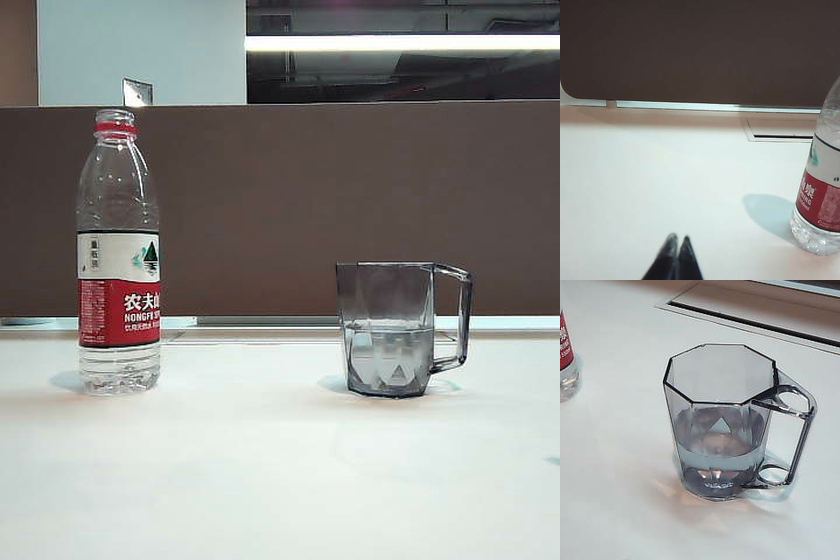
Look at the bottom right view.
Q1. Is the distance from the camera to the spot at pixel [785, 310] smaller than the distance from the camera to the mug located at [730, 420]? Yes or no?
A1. no

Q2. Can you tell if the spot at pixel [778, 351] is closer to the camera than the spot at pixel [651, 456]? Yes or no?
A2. no

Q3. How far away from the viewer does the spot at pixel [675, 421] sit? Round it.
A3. 29 centimeters from the camera.

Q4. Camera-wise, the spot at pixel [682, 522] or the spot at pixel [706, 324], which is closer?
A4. The nearer one is the spot at pixel [682, 522].

